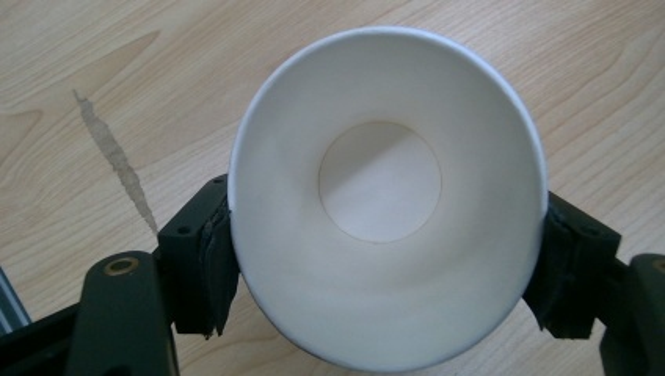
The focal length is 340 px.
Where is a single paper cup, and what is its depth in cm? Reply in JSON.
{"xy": [385, 195], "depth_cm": 13.7}
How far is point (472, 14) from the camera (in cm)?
17.3
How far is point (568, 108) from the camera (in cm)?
16.6
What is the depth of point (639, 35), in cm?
17.0
